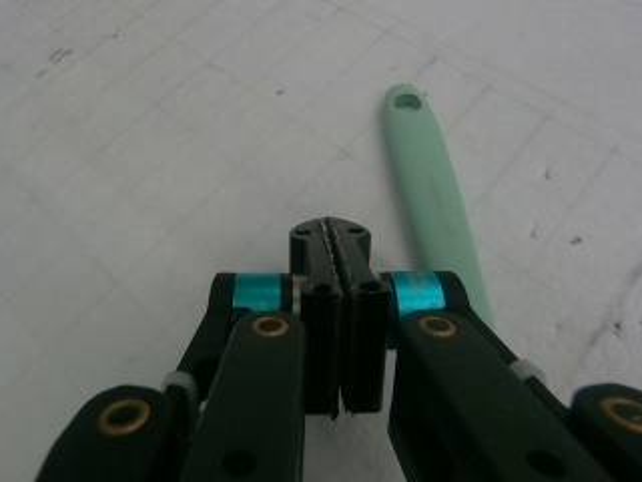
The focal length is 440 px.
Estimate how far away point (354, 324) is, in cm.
7.7
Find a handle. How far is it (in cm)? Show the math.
Location: (432, 191)
Opposite edges: (407, 218), (462, 200)
Apparent size = sqrt((462 - 407)^2 + (218 - 200)^2) = 58 px
Real size ≈ 1.6 cm
Depth = focal length * real size / apparent size = 440 * 1.6 / 58 = 12.1 cm
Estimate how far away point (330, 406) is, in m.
0.081
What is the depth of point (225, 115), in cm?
13.7
